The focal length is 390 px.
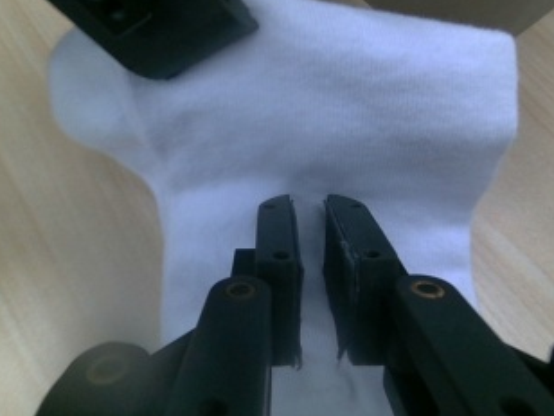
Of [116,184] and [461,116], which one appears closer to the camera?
[461,116]

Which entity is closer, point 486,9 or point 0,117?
point 486,9

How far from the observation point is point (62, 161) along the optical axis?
0.476ft

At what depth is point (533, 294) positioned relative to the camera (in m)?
0.115

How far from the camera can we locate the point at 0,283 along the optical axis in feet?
0.444

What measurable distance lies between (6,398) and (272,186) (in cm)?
11.3

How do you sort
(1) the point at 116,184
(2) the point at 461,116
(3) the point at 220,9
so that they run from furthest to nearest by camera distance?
1. (1) the point at 116,184
2. (2) the point at 461,116
3. (3) the point at 220,9

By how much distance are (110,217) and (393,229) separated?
0.095 m

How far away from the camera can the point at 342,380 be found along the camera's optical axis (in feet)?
0.333

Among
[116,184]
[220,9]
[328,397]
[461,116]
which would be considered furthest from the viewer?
[116,184]

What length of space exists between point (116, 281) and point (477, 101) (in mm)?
118

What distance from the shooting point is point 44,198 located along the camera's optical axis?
14.2 centimetres

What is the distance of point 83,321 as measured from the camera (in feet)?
0.422

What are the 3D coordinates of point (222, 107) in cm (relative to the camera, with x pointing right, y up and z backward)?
(-1.3, 2.4, -9.4)

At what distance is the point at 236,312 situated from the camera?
5.5cm

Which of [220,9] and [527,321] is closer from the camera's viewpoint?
[220,9]

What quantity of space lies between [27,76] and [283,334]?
0.511ft

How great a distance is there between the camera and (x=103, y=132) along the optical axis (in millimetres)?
113

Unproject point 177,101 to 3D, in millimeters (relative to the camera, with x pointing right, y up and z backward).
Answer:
(-25, 27, -98)

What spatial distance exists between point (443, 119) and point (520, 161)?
0.208 feet

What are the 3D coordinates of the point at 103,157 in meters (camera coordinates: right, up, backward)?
(-0.064, 0.019, -0.143)

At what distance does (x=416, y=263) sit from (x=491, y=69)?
0.166ft

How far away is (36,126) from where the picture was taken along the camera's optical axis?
0.494 ft
